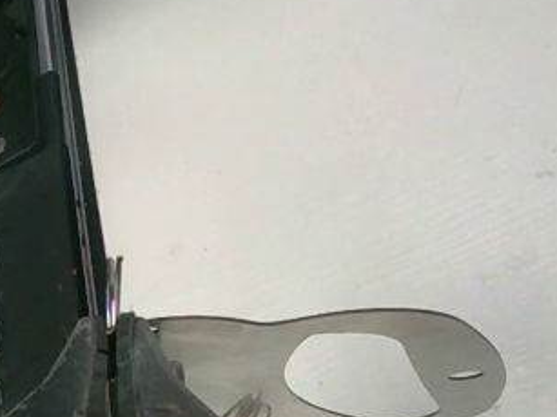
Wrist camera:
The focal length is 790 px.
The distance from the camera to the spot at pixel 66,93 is 20.9 inches.
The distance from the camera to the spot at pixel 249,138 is 17.5 inches.
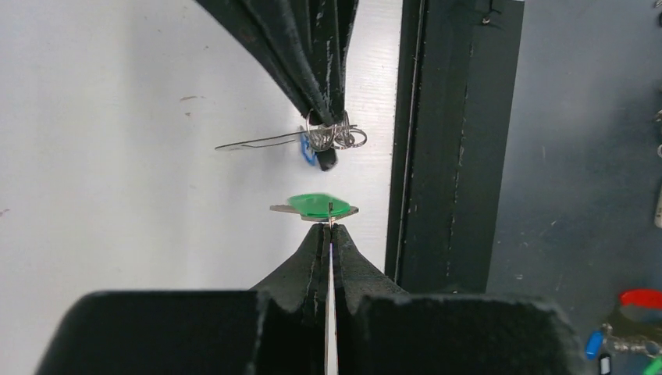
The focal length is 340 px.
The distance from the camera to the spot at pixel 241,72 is 14.3 inches.
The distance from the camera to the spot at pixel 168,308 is 1.3 inches.
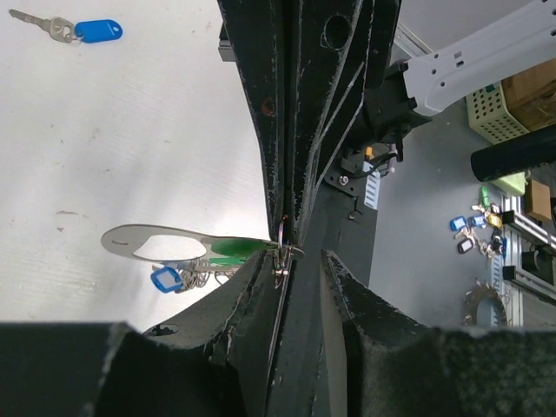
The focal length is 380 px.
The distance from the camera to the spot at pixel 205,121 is 18.2 inches.
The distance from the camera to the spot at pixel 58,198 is 14.3 inches.
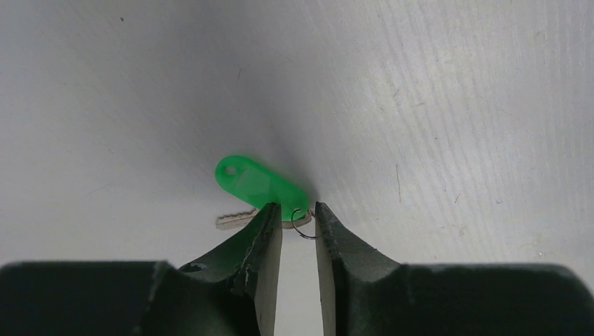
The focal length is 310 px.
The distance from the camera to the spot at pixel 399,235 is 6.6 inches.
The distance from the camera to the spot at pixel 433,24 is 3.9 inches.
